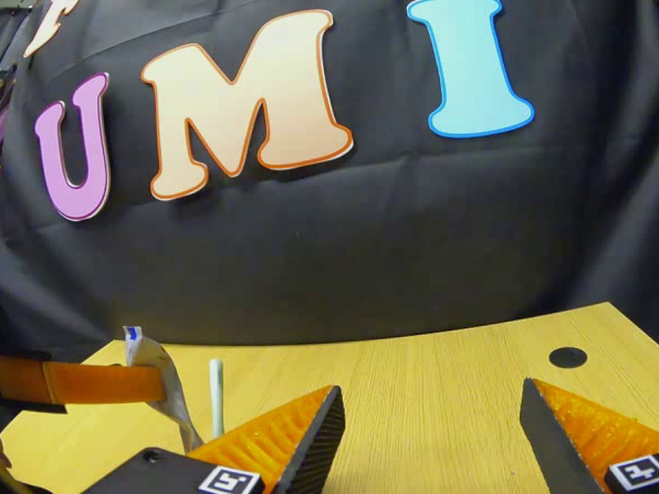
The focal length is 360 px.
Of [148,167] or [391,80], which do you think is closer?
[391,80]

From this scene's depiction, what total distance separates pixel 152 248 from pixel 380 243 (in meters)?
0.467

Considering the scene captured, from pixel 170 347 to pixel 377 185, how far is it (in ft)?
1.930

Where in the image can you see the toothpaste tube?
[152, 353]

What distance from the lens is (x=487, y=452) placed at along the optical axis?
0.876ft

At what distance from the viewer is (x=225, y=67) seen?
0.545 metres

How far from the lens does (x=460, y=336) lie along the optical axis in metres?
0.508

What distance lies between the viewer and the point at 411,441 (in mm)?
318

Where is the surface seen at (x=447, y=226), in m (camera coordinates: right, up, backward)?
(0.182, 0.037, -0.529)

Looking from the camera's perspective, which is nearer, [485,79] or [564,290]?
[485,79]

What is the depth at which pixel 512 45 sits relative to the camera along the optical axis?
0.442m

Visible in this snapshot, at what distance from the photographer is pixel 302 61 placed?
518mm

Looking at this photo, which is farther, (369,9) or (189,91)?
(189,91)

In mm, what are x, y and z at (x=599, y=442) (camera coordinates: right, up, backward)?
(76, -71, -69)

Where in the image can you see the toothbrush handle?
(216, 391)

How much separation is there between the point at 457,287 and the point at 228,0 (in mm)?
764

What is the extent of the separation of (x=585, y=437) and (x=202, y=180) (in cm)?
63.8

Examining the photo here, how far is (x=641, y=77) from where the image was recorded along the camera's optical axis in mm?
390

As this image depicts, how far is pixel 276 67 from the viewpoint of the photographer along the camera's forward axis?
528 mm
